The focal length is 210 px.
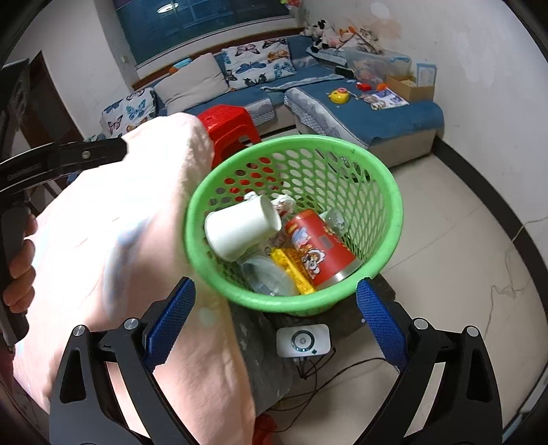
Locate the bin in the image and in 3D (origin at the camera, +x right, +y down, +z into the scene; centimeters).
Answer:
[342,150], at (10.1, -10.7, 29.8)

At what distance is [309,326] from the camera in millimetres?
353

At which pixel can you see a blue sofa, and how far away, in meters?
(393, 113), 0.850 meters

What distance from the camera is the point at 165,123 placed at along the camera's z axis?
44.0cm

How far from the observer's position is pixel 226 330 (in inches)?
7.88

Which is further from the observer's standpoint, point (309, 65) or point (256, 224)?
point (309, 65)

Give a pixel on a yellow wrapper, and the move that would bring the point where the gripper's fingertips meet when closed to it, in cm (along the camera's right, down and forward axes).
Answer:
(293, 270), offset (2.1, 2.8, 14.1)

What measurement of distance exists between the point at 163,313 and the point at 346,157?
1.001 ft

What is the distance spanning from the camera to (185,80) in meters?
1.423

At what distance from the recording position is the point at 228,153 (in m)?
0.890

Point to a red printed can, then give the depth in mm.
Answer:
(316, 246), 292 mm

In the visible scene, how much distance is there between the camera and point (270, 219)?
26.7cm

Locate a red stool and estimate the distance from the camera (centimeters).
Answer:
(229, 124), 80.4 centimeters

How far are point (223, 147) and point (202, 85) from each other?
1.158 m

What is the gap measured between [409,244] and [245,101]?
4.398 ft

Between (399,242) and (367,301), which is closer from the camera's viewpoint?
(367,301)

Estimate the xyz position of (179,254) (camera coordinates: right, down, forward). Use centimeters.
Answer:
(-10.4, 3.6, 20.9)

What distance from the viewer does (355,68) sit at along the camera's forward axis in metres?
1.132

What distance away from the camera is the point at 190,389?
0.117 metres

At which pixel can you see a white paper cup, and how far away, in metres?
[239, 229], 0.256 metres

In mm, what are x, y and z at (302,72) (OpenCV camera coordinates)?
(227, -1290, 1500)

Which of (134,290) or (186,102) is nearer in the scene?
(134,290)

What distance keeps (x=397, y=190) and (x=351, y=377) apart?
0.687m
